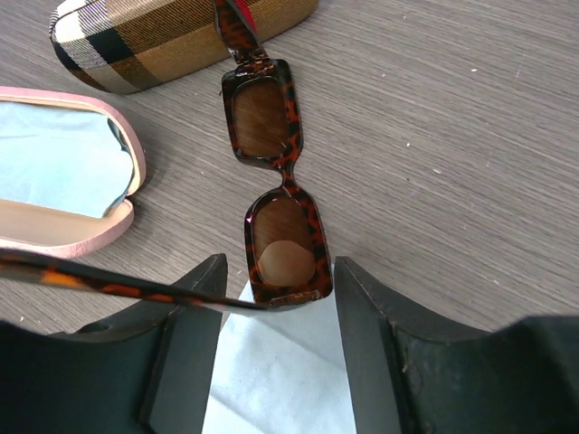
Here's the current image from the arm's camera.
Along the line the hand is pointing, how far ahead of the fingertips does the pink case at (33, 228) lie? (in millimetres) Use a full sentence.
The approach depth from the fingertips to the pink case at (33, 228) is about 40 mm.
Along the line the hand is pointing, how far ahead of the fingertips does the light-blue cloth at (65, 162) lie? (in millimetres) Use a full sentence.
The approach depth from the fingertips to the light-blue cloth at (65, 162) is about 88 mm.
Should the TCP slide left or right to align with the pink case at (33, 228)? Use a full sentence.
For alignment with the pink case at (33, 228), the direction of travel is left.
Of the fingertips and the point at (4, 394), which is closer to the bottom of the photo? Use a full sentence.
The point at (4, 394) is closer to the bottom edge than the fingertips.
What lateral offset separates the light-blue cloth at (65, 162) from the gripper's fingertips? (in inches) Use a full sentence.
The off-center distance of the light-blue cloth at (65, 162) from the gripper centerline is 5.3 in left.
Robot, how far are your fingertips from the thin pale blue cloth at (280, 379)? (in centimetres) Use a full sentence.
The gap from the gripper tips to the thin pale blue cloth at (280, 379) is around 7.6 cm.
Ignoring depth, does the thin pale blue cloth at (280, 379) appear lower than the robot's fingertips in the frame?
Yes.
